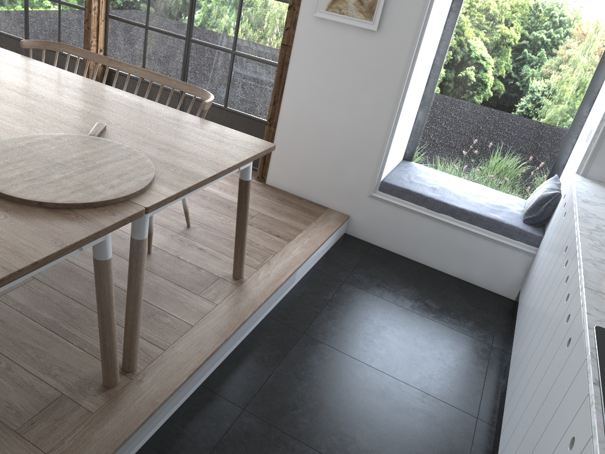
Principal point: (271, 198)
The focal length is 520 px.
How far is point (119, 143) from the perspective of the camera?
2081 millimetres

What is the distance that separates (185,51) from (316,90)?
1183mm

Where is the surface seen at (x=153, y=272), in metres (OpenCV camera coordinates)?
(-0.60, 0.37, 2.66)

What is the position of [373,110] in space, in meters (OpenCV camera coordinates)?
(0.65, -0.57, 3.36)

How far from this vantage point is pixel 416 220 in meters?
3.46

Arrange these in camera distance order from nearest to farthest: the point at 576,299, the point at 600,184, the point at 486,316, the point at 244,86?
the point at 576,299 → the point at 600,184 → the point at 486,316 → the point at 244,86

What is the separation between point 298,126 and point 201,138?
1401mm

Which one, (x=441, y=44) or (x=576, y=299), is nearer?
(x=576, y=299)

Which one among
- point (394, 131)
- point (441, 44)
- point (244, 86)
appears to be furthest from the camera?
point (244, 86)

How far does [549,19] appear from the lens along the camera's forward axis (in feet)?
10.7

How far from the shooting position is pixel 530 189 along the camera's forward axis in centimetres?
363

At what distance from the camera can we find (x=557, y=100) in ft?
11.1

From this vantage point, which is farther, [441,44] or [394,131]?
[441,44]

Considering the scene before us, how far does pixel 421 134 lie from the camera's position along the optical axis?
12.7 feet

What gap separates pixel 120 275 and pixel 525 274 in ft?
7.91

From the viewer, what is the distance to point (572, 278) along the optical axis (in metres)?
1.94

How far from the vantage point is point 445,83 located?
3676 mm

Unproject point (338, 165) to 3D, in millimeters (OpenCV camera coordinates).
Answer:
(456, -232, 3591)

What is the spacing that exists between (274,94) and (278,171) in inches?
22.0

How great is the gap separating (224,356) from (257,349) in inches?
7.3

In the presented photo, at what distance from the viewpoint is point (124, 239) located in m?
2.88

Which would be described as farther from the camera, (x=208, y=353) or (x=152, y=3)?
(x=152, y=3)

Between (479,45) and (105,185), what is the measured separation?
9.21ft
